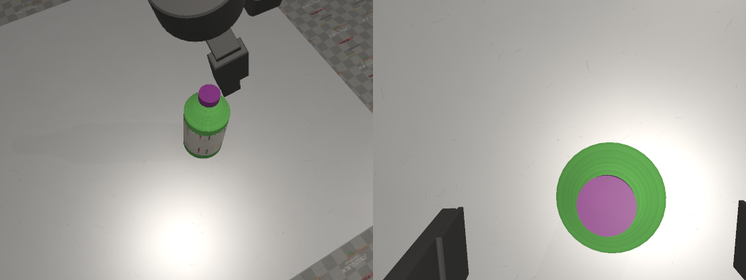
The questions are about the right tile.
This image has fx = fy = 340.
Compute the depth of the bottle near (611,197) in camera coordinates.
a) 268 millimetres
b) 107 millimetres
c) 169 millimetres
c)
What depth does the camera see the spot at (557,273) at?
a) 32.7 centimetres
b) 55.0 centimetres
a)
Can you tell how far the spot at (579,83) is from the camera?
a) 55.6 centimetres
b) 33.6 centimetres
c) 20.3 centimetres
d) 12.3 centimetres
b)
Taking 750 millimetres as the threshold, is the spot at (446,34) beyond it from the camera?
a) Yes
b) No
b)
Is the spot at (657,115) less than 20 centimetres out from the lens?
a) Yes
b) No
b)
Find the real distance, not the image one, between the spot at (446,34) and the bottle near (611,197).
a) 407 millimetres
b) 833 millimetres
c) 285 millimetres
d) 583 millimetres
c)
